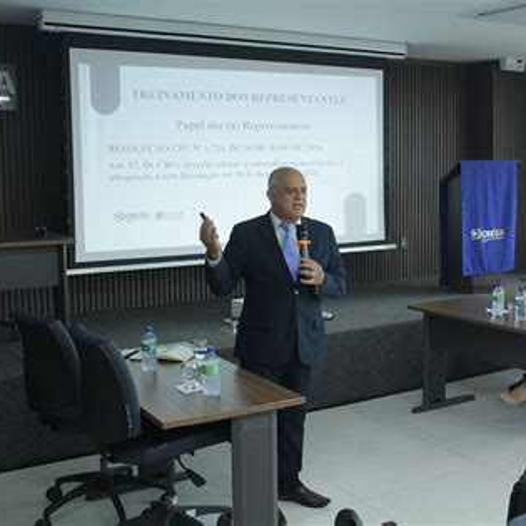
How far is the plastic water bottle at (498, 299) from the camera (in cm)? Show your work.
Edge pixels: (499, 284), (498, 315)
Real span ≈ 19.8 cm
Apparent span = √((499 − 498)² + (315 − 284)²) = 31 px
Focal length ≈ 780 px
Depth = focal length × real span ÷ apparent span = 780 × 19.8 ÷ 31 = 498.2 cm
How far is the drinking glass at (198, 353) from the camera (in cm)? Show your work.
Edge pixels: (199, 338), (199, 365)
Real span ≈ 12.6 cm
Apparent span = 365 − 338 = 27 px
Depth = focal length × real span ÷ apparent span = 780 × 12.6 ÷ 27 = 364.0 cm
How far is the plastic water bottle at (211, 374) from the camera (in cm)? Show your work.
Edge pixels: (210, 346), (210, 396)
Real span ≈ 20.1 cm
Apparent span = 396 − 346 = 50 px
Depth = focal length × real span ÷ apparent span = 780 × 20.1 ÷ 50 = 313.6 cm
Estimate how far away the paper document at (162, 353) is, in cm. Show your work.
Edge pixels: (123, 356), (193, 349)
Real span ≈ 33.6 cm
Apparent span = √((193 − 123)² + (356 − 349)²) = 70 px
Depth = focal length × real span ÷ apparent span = 780 × 33.6 ÷ 70 = 374.4 cm
